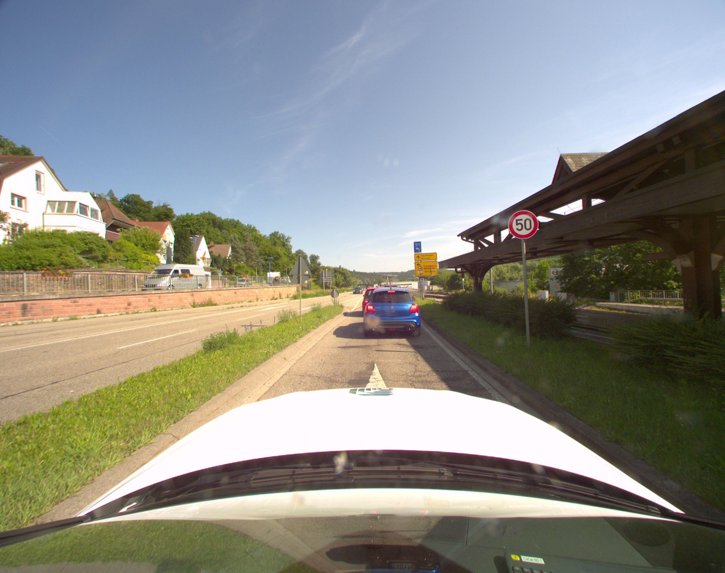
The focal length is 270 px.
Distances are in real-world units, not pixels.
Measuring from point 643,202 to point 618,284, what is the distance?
89.7ft

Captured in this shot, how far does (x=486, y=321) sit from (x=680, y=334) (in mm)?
6150

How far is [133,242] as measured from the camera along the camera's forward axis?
28496 mm

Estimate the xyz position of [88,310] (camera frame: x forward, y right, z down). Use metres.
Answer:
(13.82, -14.23, 1.31)

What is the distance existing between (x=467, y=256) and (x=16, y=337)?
1711cm

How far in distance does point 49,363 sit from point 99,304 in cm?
1131

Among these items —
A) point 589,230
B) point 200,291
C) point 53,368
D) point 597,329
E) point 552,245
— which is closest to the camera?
point 597,329

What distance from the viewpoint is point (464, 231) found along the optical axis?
48.7ft

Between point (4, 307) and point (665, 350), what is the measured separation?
20.2m

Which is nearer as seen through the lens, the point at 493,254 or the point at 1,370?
the point at 1,370

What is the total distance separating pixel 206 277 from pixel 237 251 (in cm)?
5927

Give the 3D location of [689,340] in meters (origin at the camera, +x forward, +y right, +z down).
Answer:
(3.51, 4.16, 0.71)

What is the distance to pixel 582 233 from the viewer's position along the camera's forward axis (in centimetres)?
671

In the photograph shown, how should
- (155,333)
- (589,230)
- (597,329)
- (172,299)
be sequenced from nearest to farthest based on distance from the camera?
1. (597,329)
2. (589,230)
3. (155,333)
4. (172,299)

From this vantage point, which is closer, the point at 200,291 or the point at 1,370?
the point at 1,370

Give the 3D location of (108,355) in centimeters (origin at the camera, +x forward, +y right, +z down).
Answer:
(651, -623, 168)

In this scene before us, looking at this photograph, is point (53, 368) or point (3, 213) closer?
point (53, 368)

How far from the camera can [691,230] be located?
547cm

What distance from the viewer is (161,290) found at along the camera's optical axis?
823 inches

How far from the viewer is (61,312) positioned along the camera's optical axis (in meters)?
12.8

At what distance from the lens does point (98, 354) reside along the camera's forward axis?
21.6ft

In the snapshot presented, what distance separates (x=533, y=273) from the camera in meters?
71.1

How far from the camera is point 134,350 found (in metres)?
6.97
